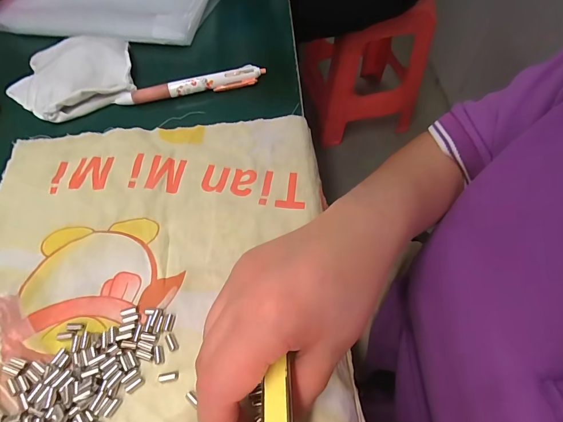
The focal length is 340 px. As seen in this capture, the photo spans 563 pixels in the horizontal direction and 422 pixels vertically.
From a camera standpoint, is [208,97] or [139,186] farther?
[208,97]

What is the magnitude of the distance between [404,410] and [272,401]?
7.95 inches

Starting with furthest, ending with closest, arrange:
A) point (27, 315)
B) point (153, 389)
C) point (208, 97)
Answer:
point (208, 97)
point (27, 315)
point (153, 389)

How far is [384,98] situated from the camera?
1.17 m

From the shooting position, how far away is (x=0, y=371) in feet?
0.66

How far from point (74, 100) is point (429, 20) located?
1.03 metres

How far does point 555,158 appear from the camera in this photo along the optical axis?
0.663 feet

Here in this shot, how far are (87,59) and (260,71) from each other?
0.17 meters

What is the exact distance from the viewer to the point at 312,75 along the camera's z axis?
1.01m

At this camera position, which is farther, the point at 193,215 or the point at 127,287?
the point at 193,215

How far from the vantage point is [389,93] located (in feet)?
3.82

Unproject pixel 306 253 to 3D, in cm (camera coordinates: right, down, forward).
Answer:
(1.2, 2.1, 17.0)

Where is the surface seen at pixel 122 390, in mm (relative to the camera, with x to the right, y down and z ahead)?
(-93, 105, 199)

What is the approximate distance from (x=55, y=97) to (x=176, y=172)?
144 millimetres

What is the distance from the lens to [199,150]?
0.29m

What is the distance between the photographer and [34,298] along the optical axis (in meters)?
0.23

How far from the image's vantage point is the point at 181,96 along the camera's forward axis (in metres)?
0.33

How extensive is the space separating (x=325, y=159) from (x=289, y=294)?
49.15 inches

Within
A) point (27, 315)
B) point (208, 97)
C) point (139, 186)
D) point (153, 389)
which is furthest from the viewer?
point (208, 97)

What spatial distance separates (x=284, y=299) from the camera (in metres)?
0.15

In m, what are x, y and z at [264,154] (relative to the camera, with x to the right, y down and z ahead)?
(-0.014, -0.048, 0.288)

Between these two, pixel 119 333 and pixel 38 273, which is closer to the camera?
pixel 119 333

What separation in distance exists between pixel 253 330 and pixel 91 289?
14.7cm
